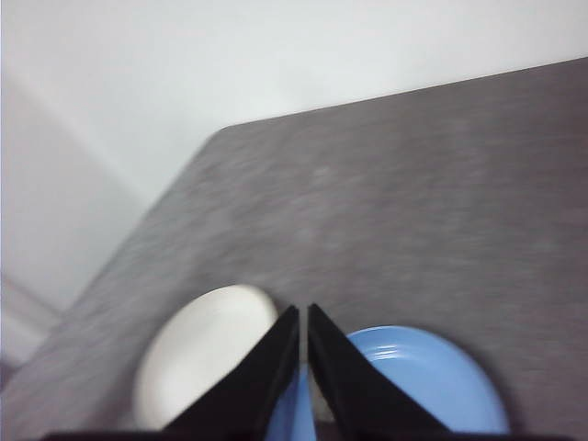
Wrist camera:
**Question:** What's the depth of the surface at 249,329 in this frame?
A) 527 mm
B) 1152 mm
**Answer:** A

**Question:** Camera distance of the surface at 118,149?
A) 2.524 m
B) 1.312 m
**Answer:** B

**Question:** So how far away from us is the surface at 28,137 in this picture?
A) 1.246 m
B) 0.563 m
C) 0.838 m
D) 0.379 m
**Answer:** A

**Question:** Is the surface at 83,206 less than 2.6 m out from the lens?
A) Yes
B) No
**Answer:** A

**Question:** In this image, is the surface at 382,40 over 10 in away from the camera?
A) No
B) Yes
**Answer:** B

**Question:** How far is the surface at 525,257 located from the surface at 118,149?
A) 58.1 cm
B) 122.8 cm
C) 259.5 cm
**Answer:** B

